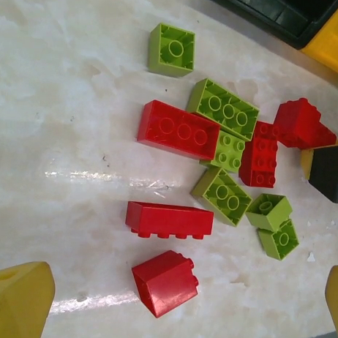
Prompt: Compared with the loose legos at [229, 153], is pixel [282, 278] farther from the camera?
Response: Yes.

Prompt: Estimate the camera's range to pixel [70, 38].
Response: Roughly 0.216 metres.

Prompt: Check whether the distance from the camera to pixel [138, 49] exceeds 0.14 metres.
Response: Yes.

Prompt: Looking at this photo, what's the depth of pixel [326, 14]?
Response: Roughly 0.257 metres.

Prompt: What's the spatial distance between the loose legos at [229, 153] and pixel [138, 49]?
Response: Roughly 0.116 metres.

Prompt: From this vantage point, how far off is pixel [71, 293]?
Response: Roughly 0.217 metres.

